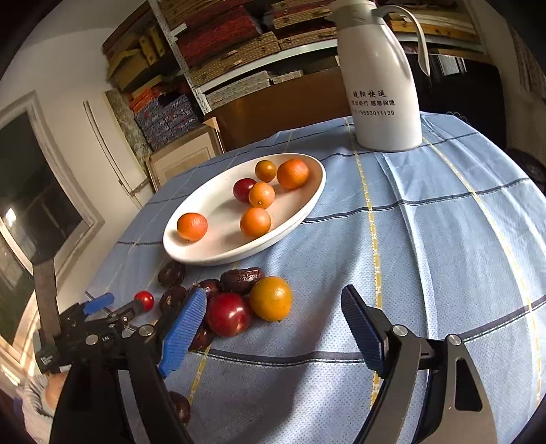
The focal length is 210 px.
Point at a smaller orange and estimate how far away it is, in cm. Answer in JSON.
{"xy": [192, 225], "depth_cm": 27.1}
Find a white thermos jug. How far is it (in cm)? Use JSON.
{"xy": [378, 79], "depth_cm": 23.6}
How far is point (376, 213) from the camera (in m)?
0.220
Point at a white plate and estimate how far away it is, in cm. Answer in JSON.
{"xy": [224, 244], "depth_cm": 26.7}
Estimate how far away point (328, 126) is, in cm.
48.8
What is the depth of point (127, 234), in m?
0.474
